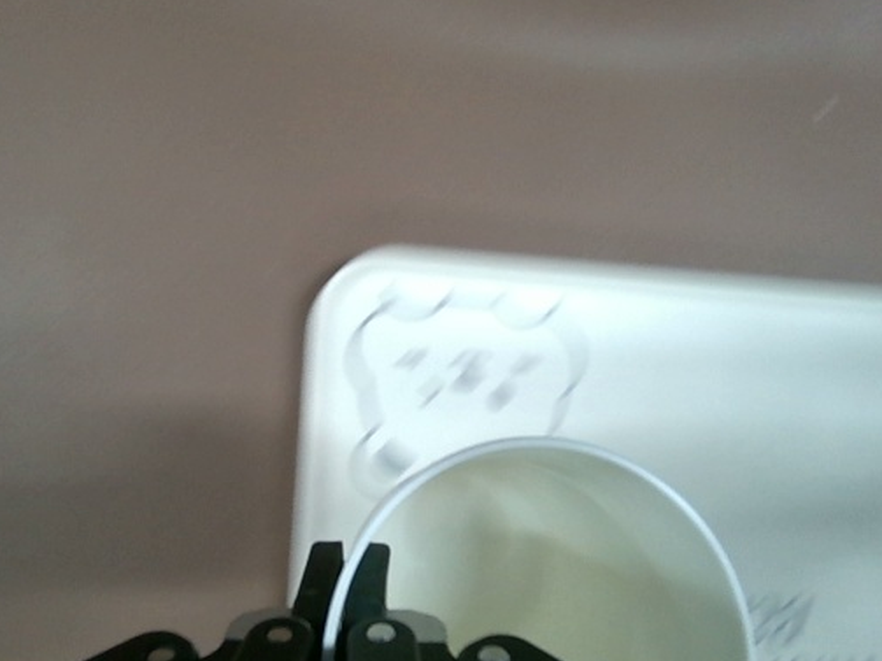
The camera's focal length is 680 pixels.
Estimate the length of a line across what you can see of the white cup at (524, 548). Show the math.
True span: about 9.2 cm
Opposite edges: (389, 497), (749, 635)
Apparent span = sqrt((749 - 389)^2 + (635 - 497)^2) = 386 px
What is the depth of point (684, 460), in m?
0.311
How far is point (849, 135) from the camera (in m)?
0.328
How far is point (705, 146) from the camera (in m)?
0.317
